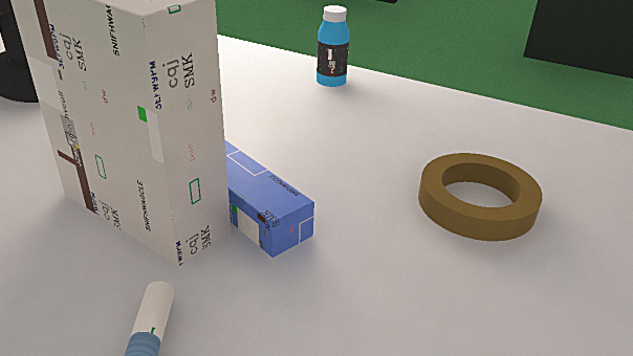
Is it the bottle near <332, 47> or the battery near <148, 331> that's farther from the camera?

The bottle.

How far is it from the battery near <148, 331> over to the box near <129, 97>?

0.162 meters.

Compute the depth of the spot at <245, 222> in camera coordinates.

0.474 meters.

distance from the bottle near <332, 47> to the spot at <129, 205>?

0.378 meters.

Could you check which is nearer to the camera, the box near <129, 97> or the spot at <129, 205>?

The box near <129, 97>.

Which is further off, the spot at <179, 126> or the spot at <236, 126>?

The spot at <236, 126>.

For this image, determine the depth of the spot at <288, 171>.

0.573 meters.

